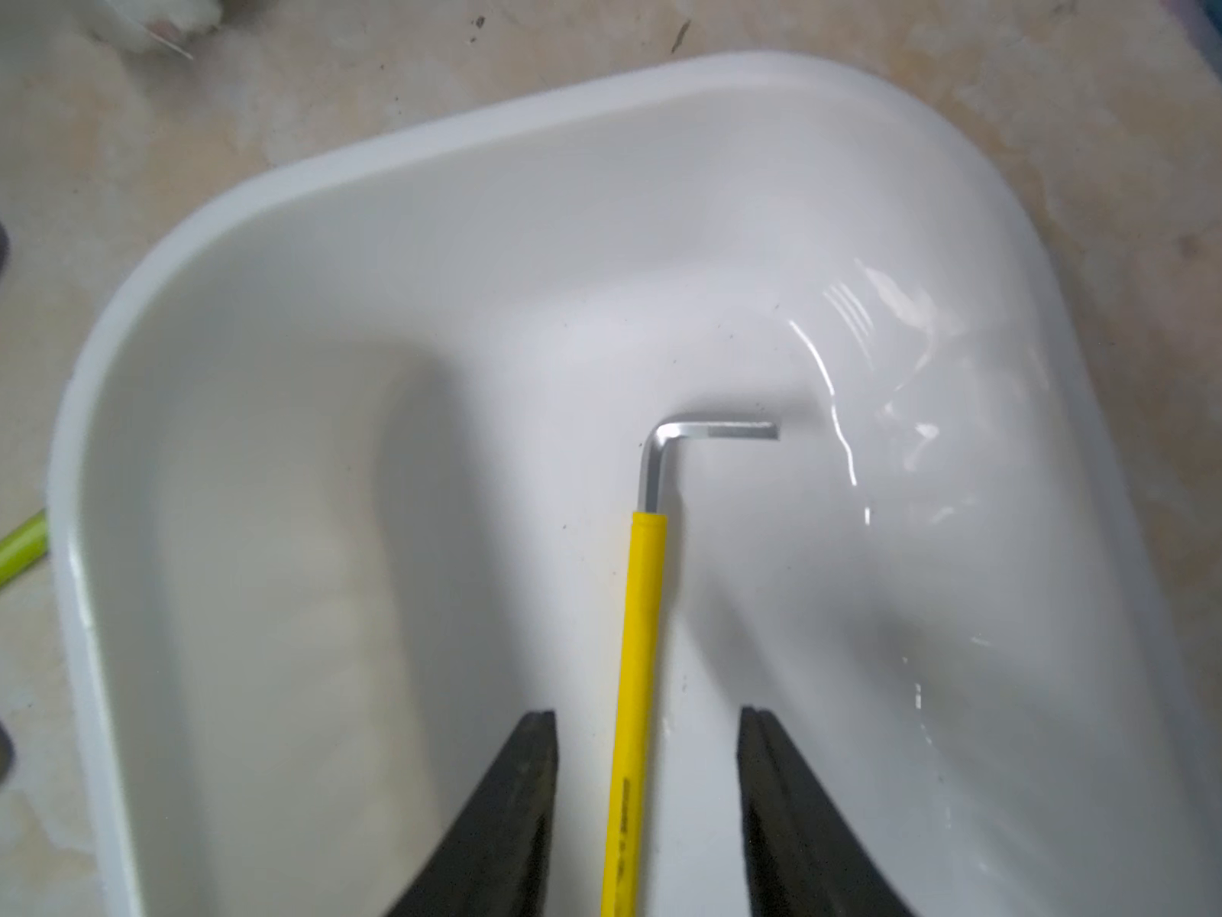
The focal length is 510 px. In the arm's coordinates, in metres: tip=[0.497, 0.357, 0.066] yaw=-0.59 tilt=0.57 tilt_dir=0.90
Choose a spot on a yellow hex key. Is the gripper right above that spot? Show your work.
Yellow hex key: pixel (646, 536)
Where the gripper would land: (618, 678)
Error right in the image ≈ 0.007 m
Error up in the image ≈ 0.034 m
Image right, in the arm's axes = (cos(yaw), sin(yaw)) = (cos(-0.59), sin(-0.59)) = (0.831, -0.556)
Image up, in the arm's axes = (-sin(yaw), cos(yaw)) = (0.556, 0.831)
Move = error right × image right + error up × image up = 0.007 × (0.831, -0.556) + 0.034 × (0.556, 0.831) = (0.025, 0.024) m
Target = tip + move = (0.497, 0.357) + (0.025, 0.024) = (0.522, 0.381) m
Length of the move = √(0.025² + 0.024²) = 0.035 m
Lined up (within 0.02 m)? 0.035 ≥ 0.02, so no
